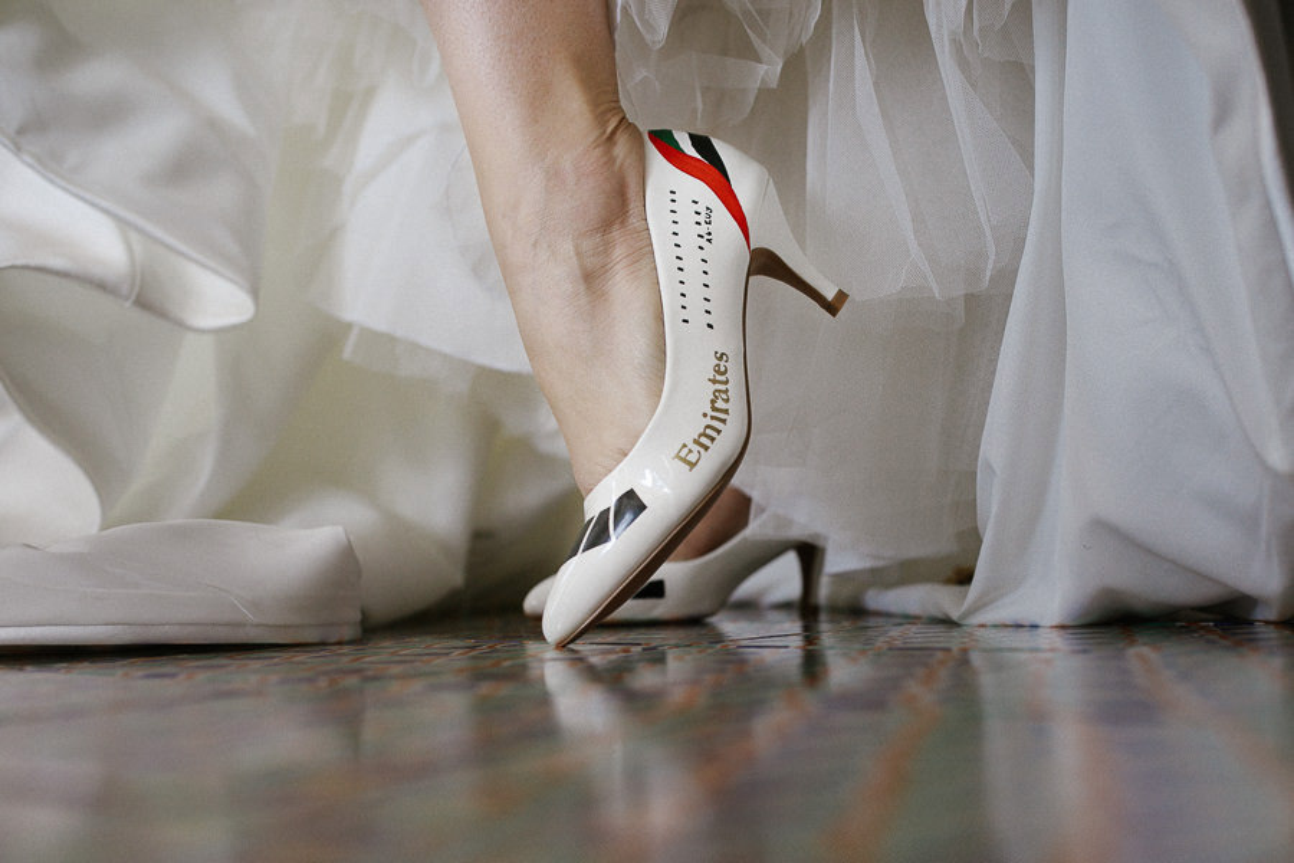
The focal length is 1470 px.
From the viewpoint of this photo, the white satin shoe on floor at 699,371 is 61.4 centimetres away.
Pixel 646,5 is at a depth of 67.3 centimetres.
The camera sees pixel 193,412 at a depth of 81.5 centimetres.
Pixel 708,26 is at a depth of 73.1 centimetres.
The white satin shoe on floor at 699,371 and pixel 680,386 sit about 1.1 centimetres from each other.
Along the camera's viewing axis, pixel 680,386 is 61.0 centimetres out.
